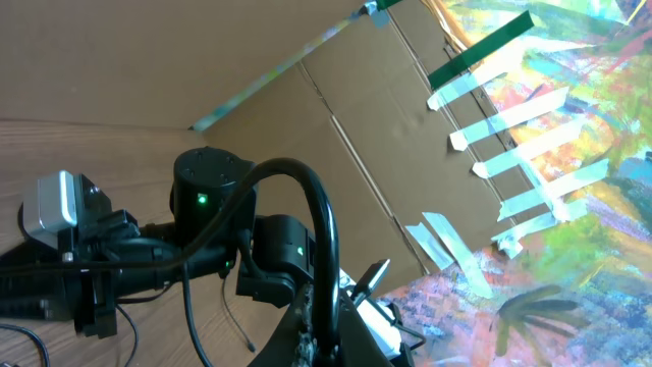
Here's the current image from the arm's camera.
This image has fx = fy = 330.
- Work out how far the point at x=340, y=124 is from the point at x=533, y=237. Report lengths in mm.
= 684
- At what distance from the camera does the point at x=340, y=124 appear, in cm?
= 107.4
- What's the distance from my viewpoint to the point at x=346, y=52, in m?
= 1.050
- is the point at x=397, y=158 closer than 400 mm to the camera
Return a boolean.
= False
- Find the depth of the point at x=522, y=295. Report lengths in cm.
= 101.8
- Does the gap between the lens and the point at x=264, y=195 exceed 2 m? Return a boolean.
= False
